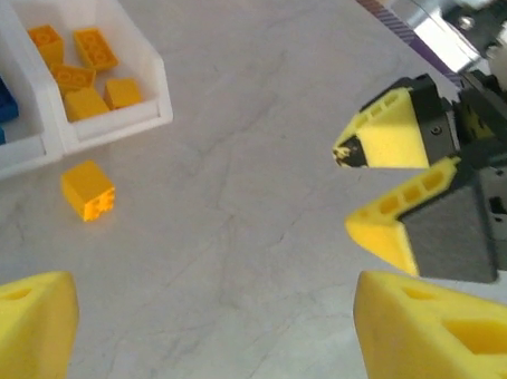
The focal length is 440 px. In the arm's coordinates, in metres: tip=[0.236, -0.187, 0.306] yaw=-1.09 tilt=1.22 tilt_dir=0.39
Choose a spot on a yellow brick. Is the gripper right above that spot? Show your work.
Yellow brick: at (123, 94)
Going straight down, the gripper lands: below the picture
Offset right in the picture ≈ -0.036 m
Offset up in the picture ≈ 0.311 m
Picture right, in the arm's axes = (cos(yaw), sin(yaw)) = (cos(-1.09), sin(-1.09)) = (0.462, -0.887)
Picture up, in the arm's axes = (-sin(yaw), cos(yaw)) = (0.887, 0.462)
Move = offset right · picture right + offset up · picture up = -0.036 · (0.462, -0.887) + 0.311 · (0.887, 0.462) = (0.259, 0.176) m
New position = tip + move = (0.236, -0.187) + (0.259, 0.176) = (0.495, -0.011) m
Distance to move = √(0.259² + 0.176²) = 0.313 m
Lined up (within 0.02 m)? 0.313 ≥ 0.02, so no
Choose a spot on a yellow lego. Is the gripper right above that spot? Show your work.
Yellow lego: at (88, 190)
Going straight down, the gripper lands: below the picture
Offset right in the picture ≈ -0.050 m
Offset up in the picture ≈ 0.190 m
Picture right, in the arm's axes = (cos(yaw), sin(yaw)) = (cos(-1.09), sin(-1.09)) = (0.462, -0.887)
Picture up, in the arm's axes = (-sin(yaw), cos(yaw)) = (0.887, 0.462)
Move = offset right · picture right + offset up · picture up = -0.050 · (0.462, -0.887) + 0.190 · (0.887, 0.462) = (0.145, 0.132) m
New position = tip + move = (0.236, -0.187) + (0.145, 0.132) = (0.381, -0.055) m
Distance to move = √(0.145² + 0.132²) = 0.196 m
Lined up (within 0.02 m)? 0.196 ≥ 0.02, so no
